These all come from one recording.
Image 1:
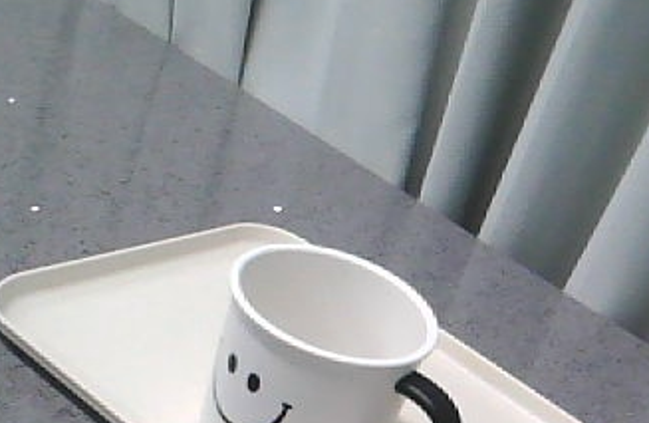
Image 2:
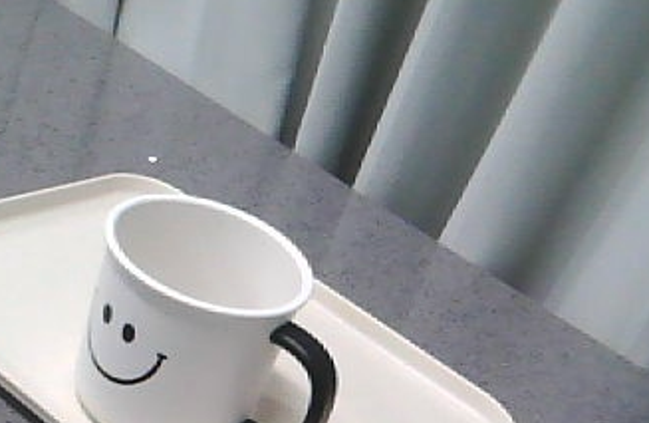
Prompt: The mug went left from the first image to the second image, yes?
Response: yes

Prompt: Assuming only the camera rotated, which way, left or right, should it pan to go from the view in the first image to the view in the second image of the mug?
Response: right

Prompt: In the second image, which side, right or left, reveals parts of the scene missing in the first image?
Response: right

